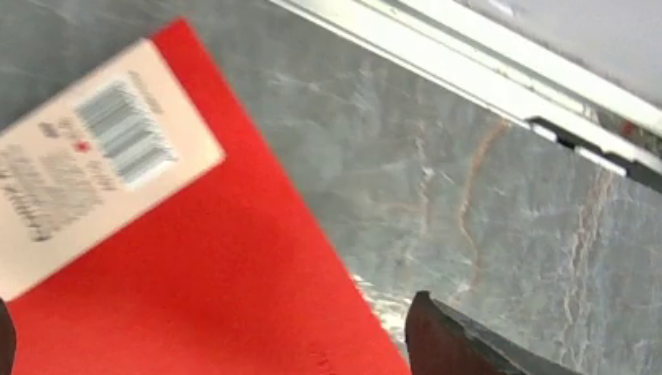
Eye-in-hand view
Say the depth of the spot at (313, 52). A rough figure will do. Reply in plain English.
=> Roughly 23 centimeters.
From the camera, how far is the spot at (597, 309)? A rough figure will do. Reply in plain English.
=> Maybe 25 centimeters.
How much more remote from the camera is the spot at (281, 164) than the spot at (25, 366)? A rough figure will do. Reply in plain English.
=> Depth difference is 4 centimeters.
